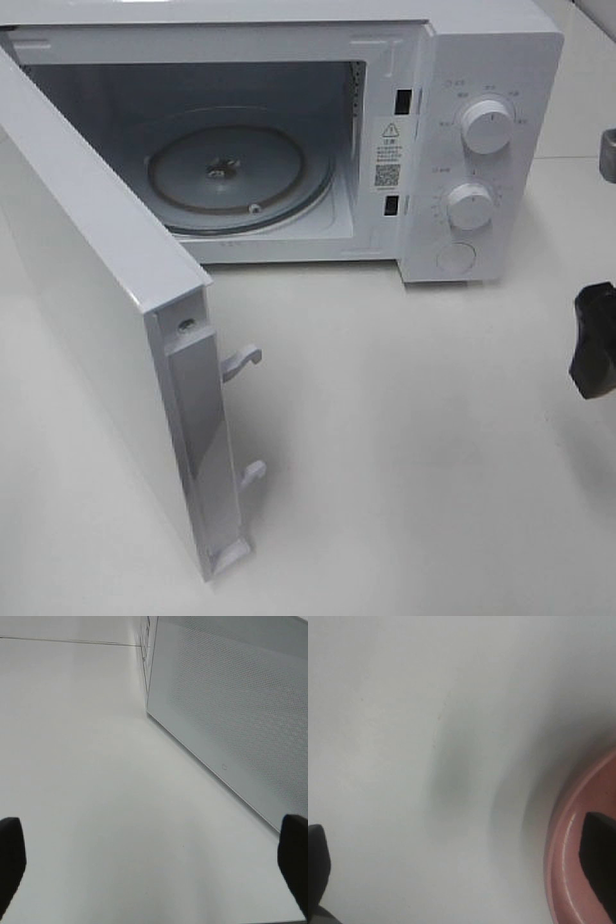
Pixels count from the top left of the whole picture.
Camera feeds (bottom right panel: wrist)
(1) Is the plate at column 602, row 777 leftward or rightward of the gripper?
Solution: Confirmed: right.
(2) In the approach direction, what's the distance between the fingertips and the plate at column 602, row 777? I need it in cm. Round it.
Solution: 11 cm or so.
